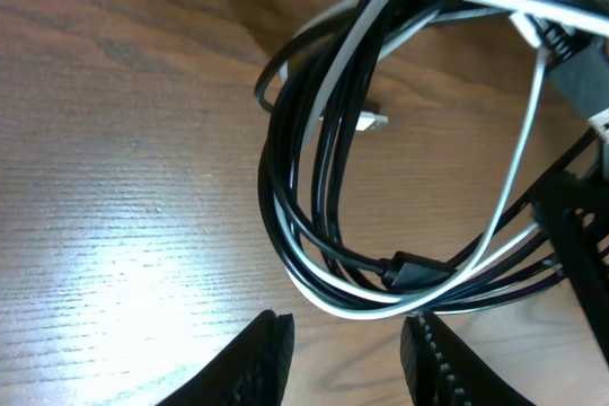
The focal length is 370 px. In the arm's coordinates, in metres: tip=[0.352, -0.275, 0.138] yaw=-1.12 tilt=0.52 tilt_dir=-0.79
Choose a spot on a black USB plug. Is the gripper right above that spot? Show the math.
Black USB plug: pixel (585, 78)
Where the gripper would land: (230, 195)
Error right in the picture ≈ 0.082 m
Error up in the picture ≈ 0.065 m
Picture right, in the arm's axes = (cos(yaw), sin(yaw)) = (cos(-1.12), sin(-1.12)) = (0.436, -0.900)
Picture up, in the arm's axes = (-sin(yaw), cos(yaw)) = (0.900, 0.436)
Move = error right · picture right + error up · picture up = 0.082 · (0.436, -0.900) + 0.065 · (0.900, 0.436) = (0.094, -0.045) m
Goal = tip + move = (0.352, -0.275) + (0.094, -0.045) = (0.446, -0.320) m
Length of the move = √(0.094² + (-0.045)²) = 0.104 m
Lined up (within 0.02 m)? 0.104 ≥ 0.02, so no
